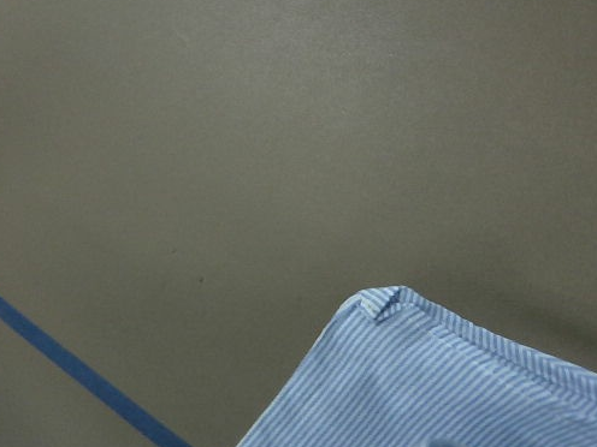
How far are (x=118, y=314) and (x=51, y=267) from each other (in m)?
0.05

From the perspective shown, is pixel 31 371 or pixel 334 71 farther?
pixel 31 371

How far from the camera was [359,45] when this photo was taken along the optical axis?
250 millimetres

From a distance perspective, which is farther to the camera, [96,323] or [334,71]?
[96,323]

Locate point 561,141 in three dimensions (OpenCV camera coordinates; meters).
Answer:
(0.102, -0.032, 0.214)

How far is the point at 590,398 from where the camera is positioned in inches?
7.76

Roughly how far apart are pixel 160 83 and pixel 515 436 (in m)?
0.23

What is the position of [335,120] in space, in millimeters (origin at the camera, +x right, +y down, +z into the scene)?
(17, -46, 250)

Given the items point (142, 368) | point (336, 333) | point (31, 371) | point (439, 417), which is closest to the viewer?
point (439, 417)

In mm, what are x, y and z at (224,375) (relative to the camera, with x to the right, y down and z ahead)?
(-34, 70, 254)

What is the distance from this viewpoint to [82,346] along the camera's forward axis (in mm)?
286

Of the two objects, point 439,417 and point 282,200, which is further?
point 282,200

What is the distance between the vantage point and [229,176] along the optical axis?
26.7 centimetres

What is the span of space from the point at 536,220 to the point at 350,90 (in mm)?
97

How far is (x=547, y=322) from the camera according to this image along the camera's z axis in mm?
209

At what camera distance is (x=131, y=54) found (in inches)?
11.72

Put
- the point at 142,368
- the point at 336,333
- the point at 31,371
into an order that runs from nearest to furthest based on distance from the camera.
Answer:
1. the point at 336,333
2. the point at 142,368
3. the point at 31,371

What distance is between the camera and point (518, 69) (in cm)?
22.4

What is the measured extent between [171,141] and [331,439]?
16.1 cm

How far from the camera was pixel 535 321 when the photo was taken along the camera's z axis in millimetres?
210

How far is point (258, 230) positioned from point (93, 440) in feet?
0.44

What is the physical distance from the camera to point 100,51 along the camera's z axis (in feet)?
1.00

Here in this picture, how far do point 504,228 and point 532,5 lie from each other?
92 mm
